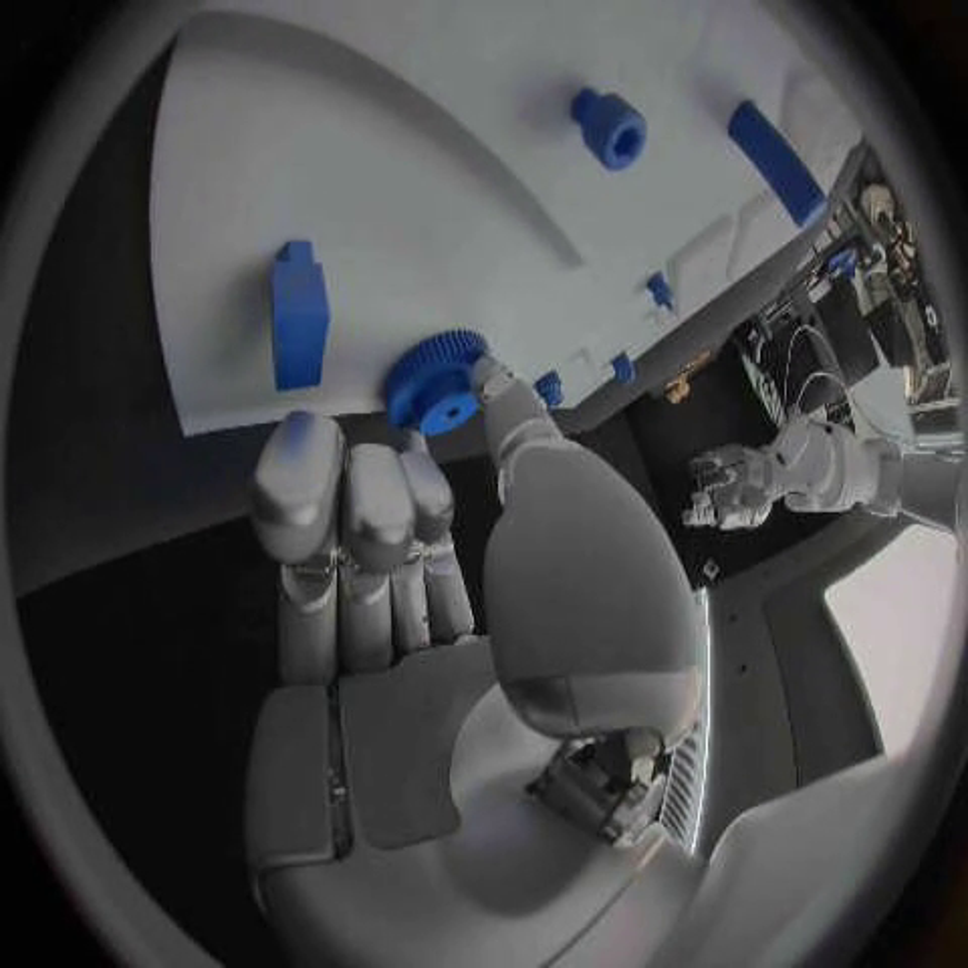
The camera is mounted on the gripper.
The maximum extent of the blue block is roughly 33 millimeters.
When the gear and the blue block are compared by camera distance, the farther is the gear.
